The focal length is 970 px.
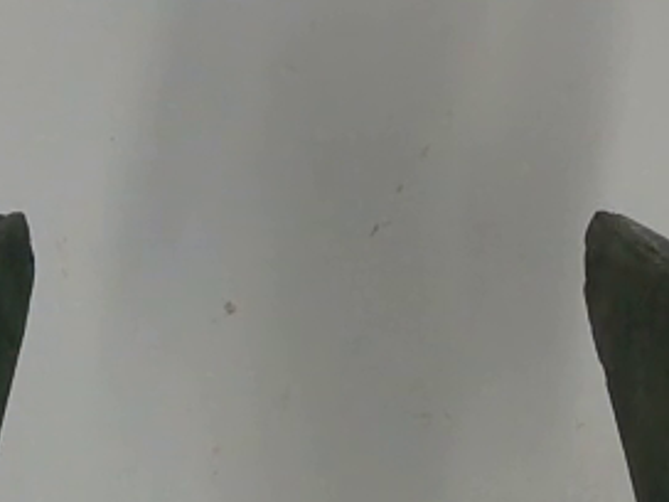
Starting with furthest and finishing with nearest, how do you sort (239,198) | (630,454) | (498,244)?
1. (239,198)
2. (498,244)
3. (630,454)

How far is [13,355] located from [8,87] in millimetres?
252

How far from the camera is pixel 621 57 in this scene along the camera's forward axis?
0.310 m

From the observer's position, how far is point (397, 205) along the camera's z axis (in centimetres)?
32.6

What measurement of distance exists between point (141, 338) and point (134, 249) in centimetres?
3.2

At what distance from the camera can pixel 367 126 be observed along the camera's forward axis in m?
0.331

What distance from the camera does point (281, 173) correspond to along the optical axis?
0.338 meters

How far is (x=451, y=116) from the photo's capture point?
323 millimetres

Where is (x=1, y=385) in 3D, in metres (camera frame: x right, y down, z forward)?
(-0.048, 0.019, 0.140)

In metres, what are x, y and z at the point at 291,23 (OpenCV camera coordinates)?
(-0.016, -0.083, 0.342)

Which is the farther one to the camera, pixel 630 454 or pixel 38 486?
pixel 38 486

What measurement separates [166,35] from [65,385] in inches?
5.25

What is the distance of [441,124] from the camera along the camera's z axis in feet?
1.063

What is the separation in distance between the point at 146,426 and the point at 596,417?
15.1 cm

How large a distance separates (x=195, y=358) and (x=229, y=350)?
0.042 feet

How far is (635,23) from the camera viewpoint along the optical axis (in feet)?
1.016

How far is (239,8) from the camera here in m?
0.348

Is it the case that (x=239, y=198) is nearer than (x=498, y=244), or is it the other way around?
(x=498, y=244)

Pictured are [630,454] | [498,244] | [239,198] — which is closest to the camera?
[630,454]

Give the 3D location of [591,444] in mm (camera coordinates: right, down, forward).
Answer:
(78, 57, 303)

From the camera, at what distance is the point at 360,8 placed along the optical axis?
0.335 metres

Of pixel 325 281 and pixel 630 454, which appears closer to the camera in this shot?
pixel 630 454
